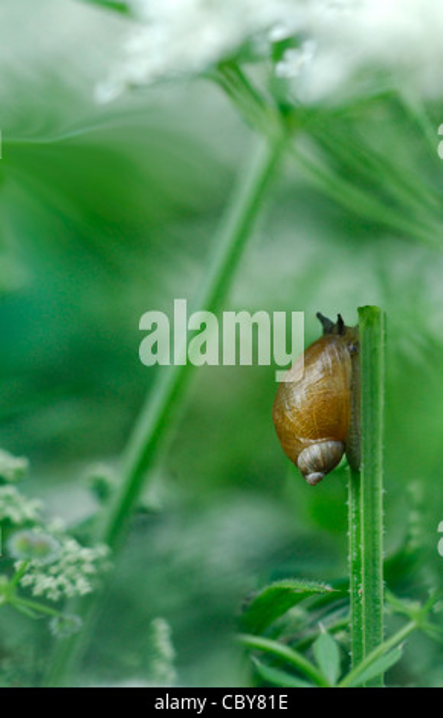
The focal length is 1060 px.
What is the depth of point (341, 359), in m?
0.099
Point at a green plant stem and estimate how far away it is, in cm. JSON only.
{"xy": [173, 381], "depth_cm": 11.5}
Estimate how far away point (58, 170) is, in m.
0.120
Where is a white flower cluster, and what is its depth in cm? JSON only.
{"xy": [66, 572], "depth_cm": 10.5}
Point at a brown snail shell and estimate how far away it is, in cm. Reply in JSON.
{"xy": [318, 402], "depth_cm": 9.9}
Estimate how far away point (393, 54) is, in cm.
10.8
